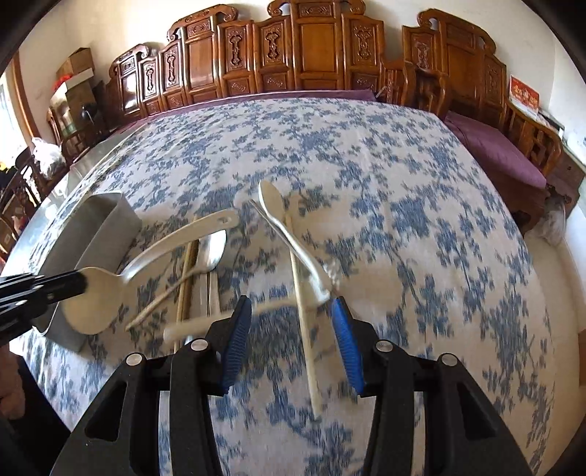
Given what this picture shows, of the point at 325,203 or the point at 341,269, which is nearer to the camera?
the point at 341,269

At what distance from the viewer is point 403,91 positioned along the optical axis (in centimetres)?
51.3

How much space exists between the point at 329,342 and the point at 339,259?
77 mm

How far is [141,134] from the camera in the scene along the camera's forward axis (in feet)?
1.750

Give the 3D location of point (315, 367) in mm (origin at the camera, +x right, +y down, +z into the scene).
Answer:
(17, 87, 146)

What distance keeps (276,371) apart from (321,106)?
0.547m

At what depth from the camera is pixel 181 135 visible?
1.467ft

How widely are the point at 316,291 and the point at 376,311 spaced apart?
5.2cm

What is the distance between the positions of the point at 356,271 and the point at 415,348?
0.278 ft

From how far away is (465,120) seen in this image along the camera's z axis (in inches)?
28.39

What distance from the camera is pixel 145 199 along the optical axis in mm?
296

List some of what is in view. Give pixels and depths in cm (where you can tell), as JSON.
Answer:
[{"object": "blue floral cloth", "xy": [403, 183], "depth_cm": 26.4}, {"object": "tray", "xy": [95, 234]}, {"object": "white fork", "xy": [315, 271], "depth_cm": 18.5}, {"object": "pale chopstick", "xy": [308, 348], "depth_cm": 15.4}]

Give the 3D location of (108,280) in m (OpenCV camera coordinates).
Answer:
(-0.142, 0.026, 0.131)

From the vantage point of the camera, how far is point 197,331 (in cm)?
16.3

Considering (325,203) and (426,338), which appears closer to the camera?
(426,338)

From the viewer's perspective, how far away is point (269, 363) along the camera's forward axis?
15.0 cm

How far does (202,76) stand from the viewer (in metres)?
1.013

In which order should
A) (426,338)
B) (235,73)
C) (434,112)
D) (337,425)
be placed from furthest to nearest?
1. (235,73)
2. (434,112)
3. (426,338)
4. (337,425)
